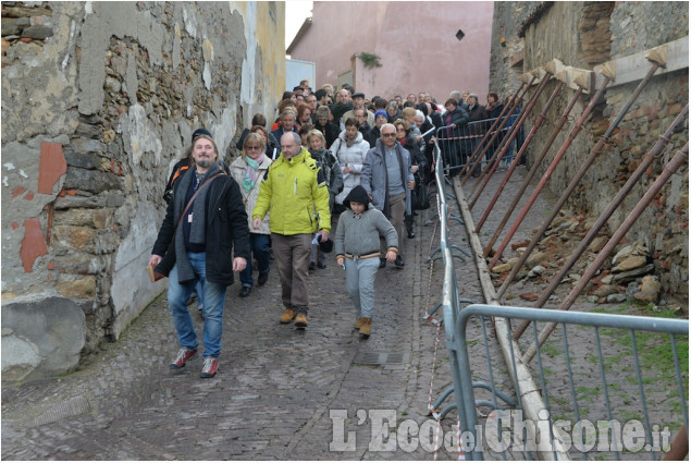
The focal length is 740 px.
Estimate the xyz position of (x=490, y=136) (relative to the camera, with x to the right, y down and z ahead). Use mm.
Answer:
(2960, -1936, 15188)

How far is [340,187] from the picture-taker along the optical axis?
30.1 ft

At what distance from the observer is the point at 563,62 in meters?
11.4

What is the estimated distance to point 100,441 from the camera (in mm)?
4566

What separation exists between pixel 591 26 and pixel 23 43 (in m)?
7.50

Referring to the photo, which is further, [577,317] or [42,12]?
[42,12]

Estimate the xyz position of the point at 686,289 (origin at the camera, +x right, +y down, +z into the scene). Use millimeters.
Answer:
(2824, 478, 6156)

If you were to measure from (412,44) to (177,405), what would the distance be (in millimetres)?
22227

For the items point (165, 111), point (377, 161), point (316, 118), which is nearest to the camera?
point (165, 111)

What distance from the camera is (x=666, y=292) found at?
6520 millimetres

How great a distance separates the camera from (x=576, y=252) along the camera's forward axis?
6.02 meters

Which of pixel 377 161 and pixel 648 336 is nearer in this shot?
pixel 648 336

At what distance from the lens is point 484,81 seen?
26.2 metres

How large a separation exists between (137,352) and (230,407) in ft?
5.04

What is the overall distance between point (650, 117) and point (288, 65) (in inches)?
606

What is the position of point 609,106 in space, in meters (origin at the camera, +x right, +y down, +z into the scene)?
(3.04, -1.44, 8.53)

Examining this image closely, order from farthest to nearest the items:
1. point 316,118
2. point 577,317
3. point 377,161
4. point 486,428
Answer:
point 316,118 > point 377,161 > point 486,428 > point 577,317

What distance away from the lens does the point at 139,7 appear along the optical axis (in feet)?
22.8

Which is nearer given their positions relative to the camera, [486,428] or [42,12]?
[486,428]

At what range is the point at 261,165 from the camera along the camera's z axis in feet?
27.1

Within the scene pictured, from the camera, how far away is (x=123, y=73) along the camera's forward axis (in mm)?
6574

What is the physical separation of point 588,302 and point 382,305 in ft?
6.72

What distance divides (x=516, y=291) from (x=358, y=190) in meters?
2.22
